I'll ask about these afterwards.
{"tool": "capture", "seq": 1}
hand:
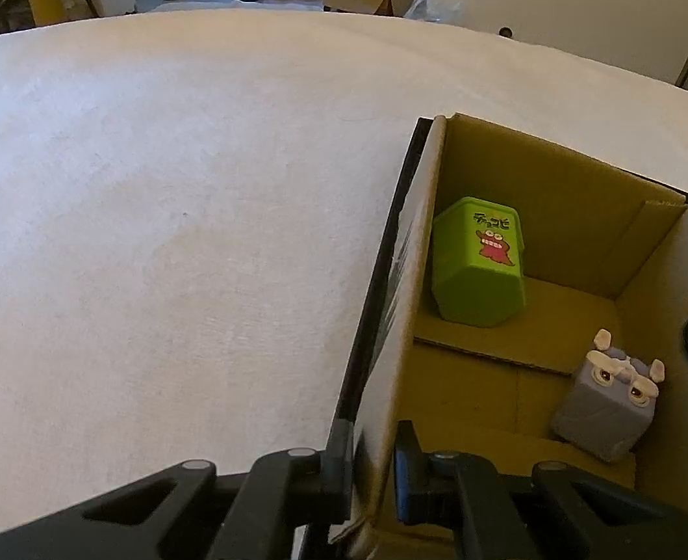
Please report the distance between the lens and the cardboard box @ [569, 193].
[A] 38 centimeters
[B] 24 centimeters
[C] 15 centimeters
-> B
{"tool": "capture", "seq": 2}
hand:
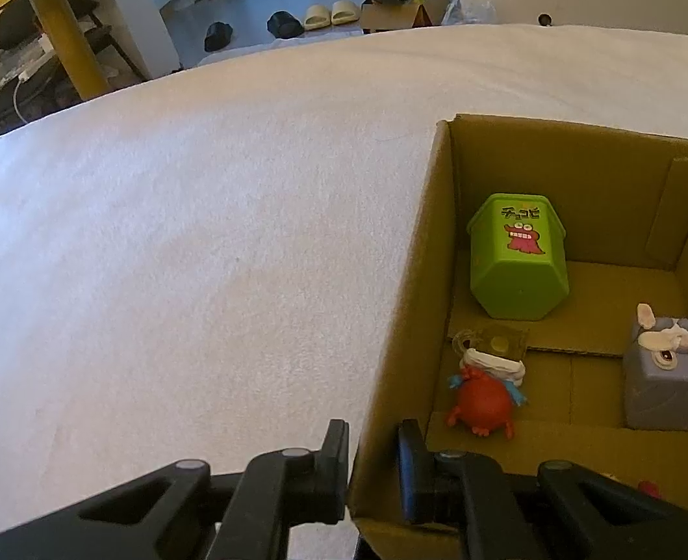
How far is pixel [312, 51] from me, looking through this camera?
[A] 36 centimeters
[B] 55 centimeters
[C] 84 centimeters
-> B
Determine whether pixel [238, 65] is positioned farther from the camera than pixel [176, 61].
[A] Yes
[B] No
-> B
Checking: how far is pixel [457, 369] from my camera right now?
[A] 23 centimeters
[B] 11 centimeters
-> A
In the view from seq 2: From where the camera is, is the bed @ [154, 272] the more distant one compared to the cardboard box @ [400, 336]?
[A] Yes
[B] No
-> A
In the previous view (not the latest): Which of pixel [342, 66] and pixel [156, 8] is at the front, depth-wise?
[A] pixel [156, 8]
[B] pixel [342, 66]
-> B
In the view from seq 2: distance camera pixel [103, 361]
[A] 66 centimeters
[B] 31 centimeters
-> B
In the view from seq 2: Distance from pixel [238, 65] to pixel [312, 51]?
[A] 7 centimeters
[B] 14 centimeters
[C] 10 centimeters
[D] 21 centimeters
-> C
